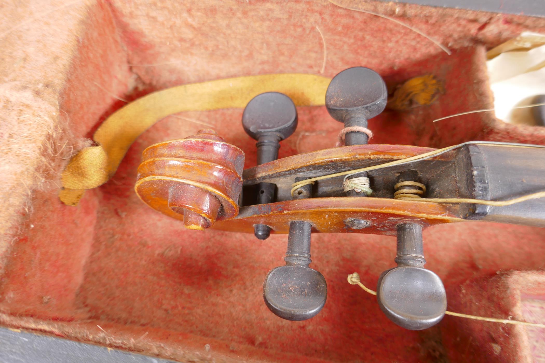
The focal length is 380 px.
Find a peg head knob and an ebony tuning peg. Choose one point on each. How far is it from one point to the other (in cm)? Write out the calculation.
Peg head knob: at (411, 297), depth: about 12.2 cm
Ebony tuning peg: at (268, 135), depth: about 17.2 cm
Gap in the image plane: about 7.4 cm
Depth gap = 17.2 - 12.2 = 5.0 cm
Distance = sqrt(gap in the image plane^2 + depth gap^2) = sqrt(7.4^2 + 5.0^2) = 8.9 cm
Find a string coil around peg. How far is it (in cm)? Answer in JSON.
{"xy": [352, 130], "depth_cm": 14.9}
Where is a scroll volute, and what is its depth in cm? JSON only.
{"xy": [192, 179], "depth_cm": 13.3}
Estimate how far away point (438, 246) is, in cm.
20.1
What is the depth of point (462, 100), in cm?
18.5
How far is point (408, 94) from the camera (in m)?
0.207
